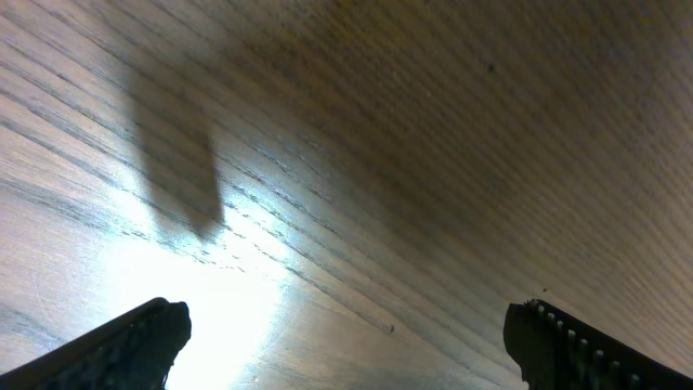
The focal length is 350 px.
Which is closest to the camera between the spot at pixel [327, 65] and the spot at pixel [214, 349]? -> The spot at pixel [327, 65]
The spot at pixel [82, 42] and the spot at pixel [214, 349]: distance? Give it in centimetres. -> About 11.0 cm
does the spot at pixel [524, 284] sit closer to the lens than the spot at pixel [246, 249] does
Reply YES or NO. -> NO
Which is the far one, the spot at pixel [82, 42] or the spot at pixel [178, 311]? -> The spot at pixel [178, 311]
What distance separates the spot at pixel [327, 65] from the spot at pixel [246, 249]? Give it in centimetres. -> About 6.6 cm
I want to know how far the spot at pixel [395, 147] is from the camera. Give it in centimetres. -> About 11.4 cm
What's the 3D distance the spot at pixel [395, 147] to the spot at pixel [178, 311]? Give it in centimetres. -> About 9.3 cm
